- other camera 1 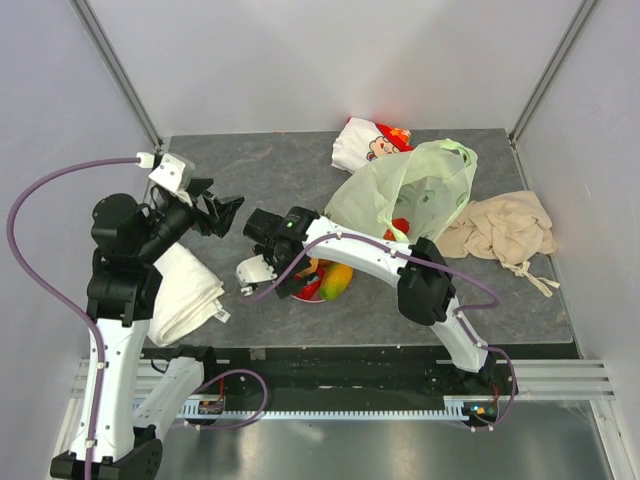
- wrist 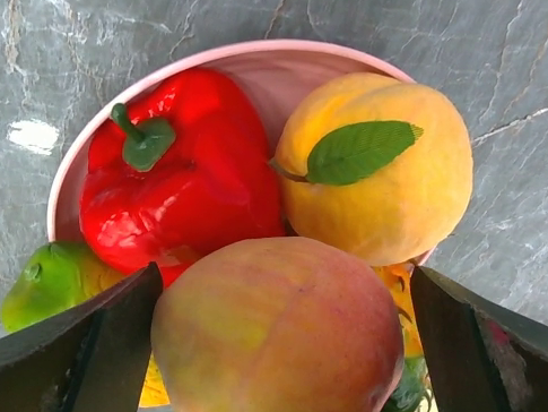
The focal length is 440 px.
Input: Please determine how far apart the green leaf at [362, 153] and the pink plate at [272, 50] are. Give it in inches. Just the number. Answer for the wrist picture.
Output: 2.2
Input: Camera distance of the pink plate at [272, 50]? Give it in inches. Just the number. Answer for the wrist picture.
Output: 6.3
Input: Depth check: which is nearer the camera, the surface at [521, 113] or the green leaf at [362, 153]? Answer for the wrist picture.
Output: green leaf at [362, 153]
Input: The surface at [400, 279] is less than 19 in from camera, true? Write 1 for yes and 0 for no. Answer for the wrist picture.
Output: 1
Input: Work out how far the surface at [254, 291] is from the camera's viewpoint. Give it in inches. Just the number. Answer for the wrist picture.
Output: 4.5
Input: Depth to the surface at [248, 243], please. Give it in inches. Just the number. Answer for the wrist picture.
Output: 5.1
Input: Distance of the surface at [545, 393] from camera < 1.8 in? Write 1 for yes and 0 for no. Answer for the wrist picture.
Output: 0
